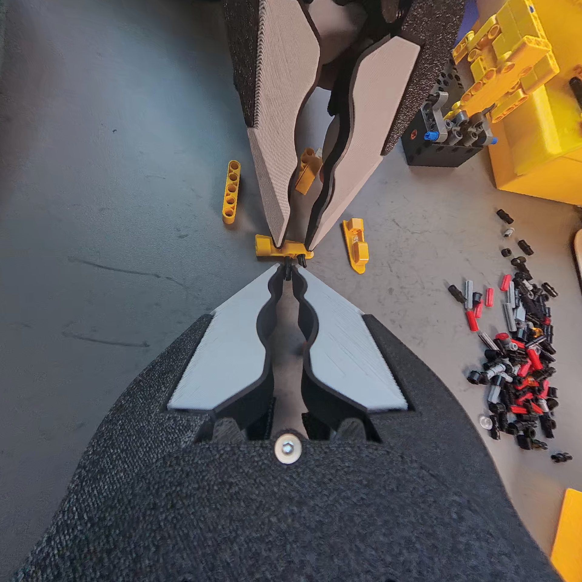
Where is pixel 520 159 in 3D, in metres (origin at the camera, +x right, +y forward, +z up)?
(0.189, 0.200, 0.108)

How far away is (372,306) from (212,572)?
0.508ft

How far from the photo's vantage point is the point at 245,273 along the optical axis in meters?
0.149

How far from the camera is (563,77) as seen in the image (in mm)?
312

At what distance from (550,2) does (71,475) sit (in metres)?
0.534

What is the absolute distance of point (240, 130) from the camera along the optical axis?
16.7 centimetres

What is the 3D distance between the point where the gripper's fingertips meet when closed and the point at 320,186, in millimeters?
70

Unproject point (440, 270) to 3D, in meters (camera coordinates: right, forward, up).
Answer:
(0.120, 0.196, 0.016)

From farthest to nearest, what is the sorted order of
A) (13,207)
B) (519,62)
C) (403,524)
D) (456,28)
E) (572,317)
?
(572,317)
(519,62)
(13,207)
(456,28)
(403,524)

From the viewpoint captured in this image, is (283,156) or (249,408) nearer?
(249,408)

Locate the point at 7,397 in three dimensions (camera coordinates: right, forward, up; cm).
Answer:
(-12.4, 10.7, -4.7)

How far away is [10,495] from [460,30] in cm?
51.7

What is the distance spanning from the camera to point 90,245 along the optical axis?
128 millimetres

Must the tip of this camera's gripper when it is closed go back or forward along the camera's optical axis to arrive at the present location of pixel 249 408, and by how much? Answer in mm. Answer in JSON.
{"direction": "back", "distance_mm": 83}

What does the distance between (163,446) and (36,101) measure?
0.632 ft

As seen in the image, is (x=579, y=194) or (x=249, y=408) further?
(x=579, y=194)

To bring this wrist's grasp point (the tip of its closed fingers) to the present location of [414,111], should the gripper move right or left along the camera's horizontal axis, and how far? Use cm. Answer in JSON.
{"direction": "right", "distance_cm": 5.7}

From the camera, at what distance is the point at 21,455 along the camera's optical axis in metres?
0.105

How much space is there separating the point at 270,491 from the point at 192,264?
0.122 meters

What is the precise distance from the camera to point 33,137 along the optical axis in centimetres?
12.9

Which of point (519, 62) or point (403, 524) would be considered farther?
point (519, 62)

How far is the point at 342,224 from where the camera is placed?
0.177 meters

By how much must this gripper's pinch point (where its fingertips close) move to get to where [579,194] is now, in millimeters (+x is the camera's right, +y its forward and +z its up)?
(288, 91, 82)

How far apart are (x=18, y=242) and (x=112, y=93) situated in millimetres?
101

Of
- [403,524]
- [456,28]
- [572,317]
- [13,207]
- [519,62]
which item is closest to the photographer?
[403,524]

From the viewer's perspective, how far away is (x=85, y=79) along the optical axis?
5.62 inches

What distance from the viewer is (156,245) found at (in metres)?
0.138
